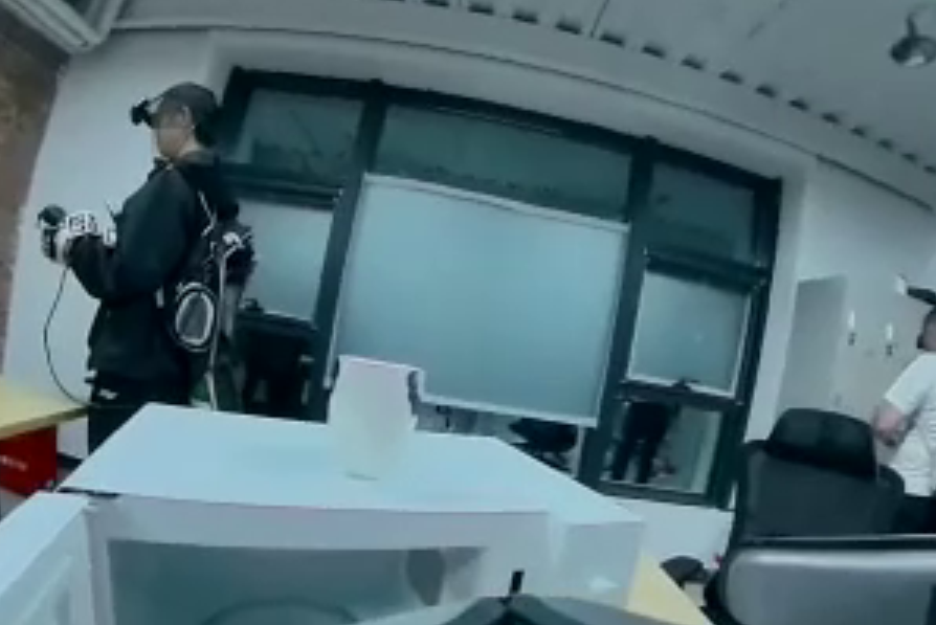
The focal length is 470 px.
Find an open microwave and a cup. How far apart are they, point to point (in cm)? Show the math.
Open microwave: pixel (309, 570), depth ~ 52.8 cm
Cup: pixel (375, 416), depth ~ 36.6 cm
Difference in the image plane ~ 23.8 cm
Depth difference = 52.8 - 36.6 = 16.2 cm
Straight-line distance = sqrt(difference in the image plane**2 + depth difference**2) = sqrt(23.8**2 + 16.2**2) = 28.8 cm
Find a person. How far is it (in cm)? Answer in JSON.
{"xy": [168, 249], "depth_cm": 108.7}
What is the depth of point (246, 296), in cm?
246.9
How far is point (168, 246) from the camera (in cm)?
108.5
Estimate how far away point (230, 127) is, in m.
2.39
